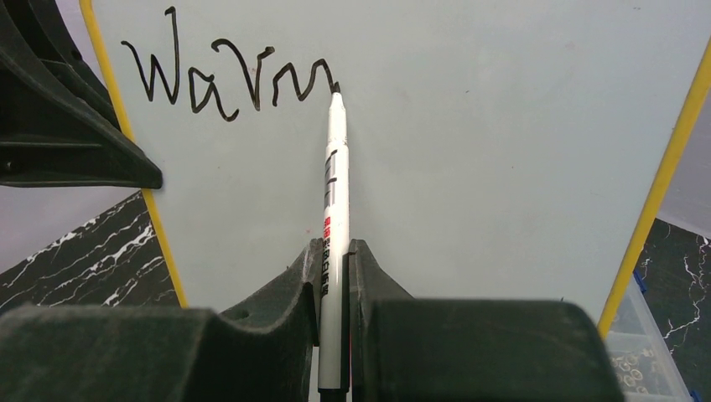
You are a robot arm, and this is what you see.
how far away is pixel 620,181 from the camera in this shot
A. 8.1 cm
B. 11.6 cm
C. 16.5 cm
C. 16.5 cm
Tell me the distance between pixel 620,181 and pixel 121,48.
A. 25.1 cm
B. 15.6 cm
A. 25.1 cm
Distance of pixel 70,76 from the lens?
A. 41.3 cm
B. 86.6 cm
C. 19.7 cm
C. 19.7 cm
In this photo, does pixel 121,48 lie less than 40 cm from the point the shot was taken from?
A. No
B. Yes
B. Yes
